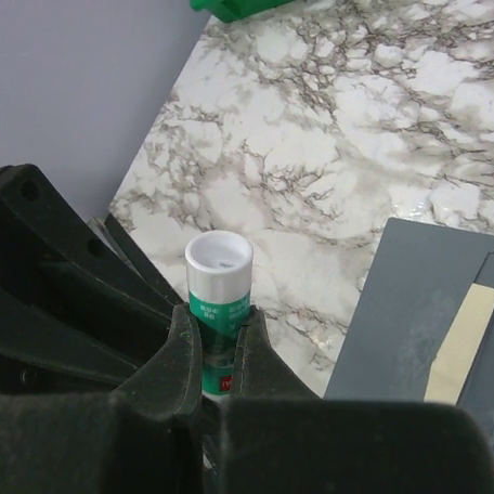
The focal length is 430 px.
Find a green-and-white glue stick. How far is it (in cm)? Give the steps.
Position in the image: (218, 255)
Opposite edges: (192, 313), (248, 313)
Apparent size = 248 - 192 = 56 px
Physical size ≈ 1.7 cm
Depth = focal length · physical size / apparent size = 430 · 1.7 / 56 = 13.1 cm
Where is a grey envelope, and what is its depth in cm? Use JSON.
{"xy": [426, 265], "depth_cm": 36.0}
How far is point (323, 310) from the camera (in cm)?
41.8
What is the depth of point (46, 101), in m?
0.662
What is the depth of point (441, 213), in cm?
36.4
